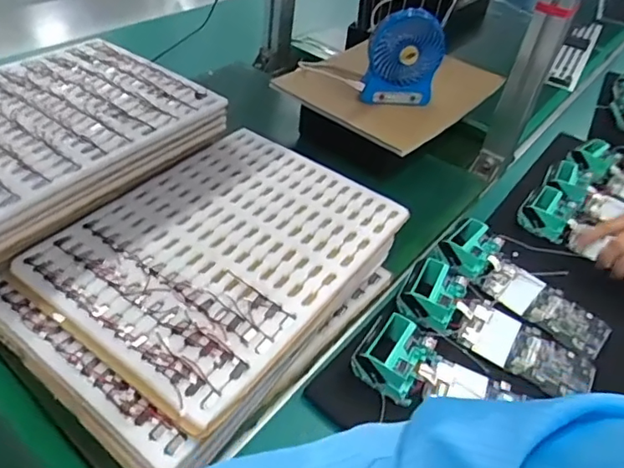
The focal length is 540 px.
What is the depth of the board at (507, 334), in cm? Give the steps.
Edge pixels: (408, 278), (592, 385)
Physical span ≈ 22.2 cm
Span in the image = √((592 − 408)² + (385 − 278)²) = 213 px
Depth = focal length × physical span / span in the image = 540 × 22.2 / 213 = 56.3 cm
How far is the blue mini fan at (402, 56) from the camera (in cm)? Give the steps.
Edge pixels: (410, 7), (410, 105)
Physical span ≈ 14.1 cm
Span in the image = 105 − 7 = 98 px
Depth = focal length × physical span / span in the image = 540 × 14.1 / 98 = 77.7 cm
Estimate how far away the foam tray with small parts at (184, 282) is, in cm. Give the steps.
Edge pixels: (113, 370), (320, 164)
Physical span ≈ 28.7 cm
Span in the image = √((320 − 113)² + (370 − 164)²) = 292 px
Depth = focal length × physical span / span in the image = 540 × 28.7 / 292 = 53.1 cm
